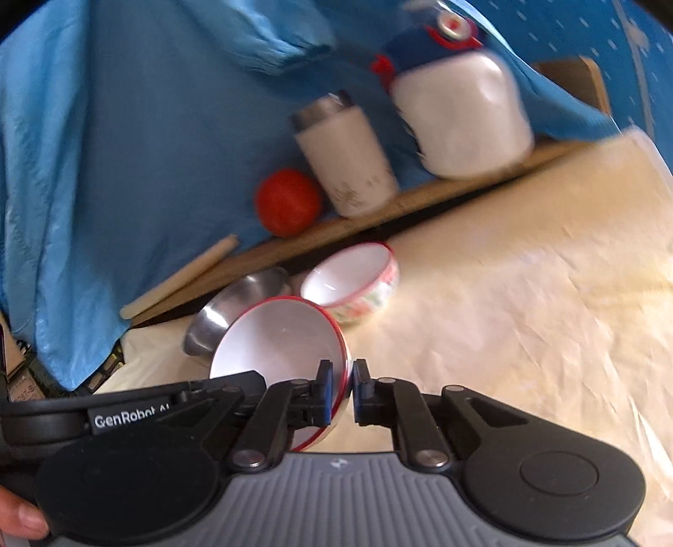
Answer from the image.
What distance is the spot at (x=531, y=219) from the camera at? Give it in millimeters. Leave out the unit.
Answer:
223
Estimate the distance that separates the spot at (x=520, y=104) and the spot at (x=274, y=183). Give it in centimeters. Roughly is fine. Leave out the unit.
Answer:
24
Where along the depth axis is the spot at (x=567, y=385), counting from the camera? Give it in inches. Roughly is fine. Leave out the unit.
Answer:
5
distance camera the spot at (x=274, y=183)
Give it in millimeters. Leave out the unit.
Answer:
290
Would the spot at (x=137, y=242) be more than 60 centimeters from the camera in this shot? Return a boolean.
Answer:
False
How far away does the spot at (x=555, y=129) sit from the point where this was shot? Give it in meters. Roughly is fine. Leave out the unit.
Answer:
0.20
